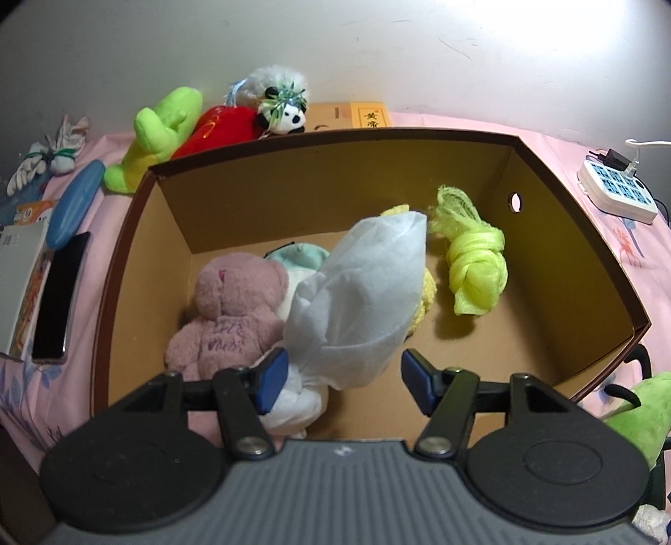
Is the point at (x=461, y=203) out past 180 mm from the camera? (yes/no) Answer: yes
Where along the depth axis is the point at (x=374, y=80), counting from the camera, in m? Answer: 0.415 m
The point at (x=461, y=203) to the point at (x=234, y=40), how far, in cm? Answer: 40.0 cm
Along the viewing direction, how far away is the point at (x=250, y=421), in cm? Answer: 6.9 cm
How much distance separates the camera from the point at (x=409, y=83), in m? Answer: 0.417 m
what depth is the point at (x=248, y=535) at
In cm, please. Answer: 3.6 cm
